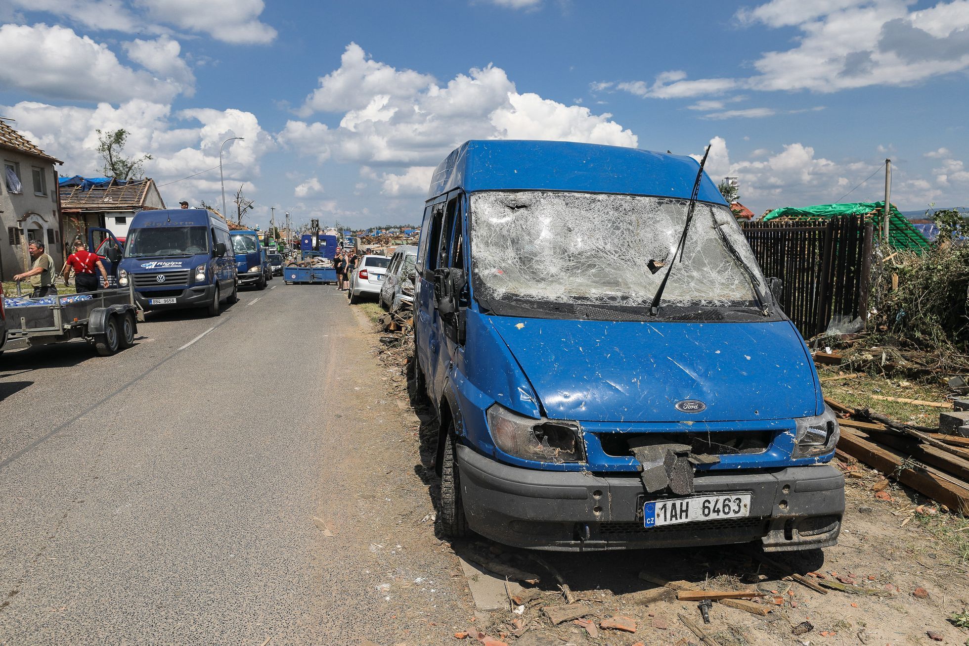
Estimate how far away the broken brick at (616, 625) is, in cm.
312.1
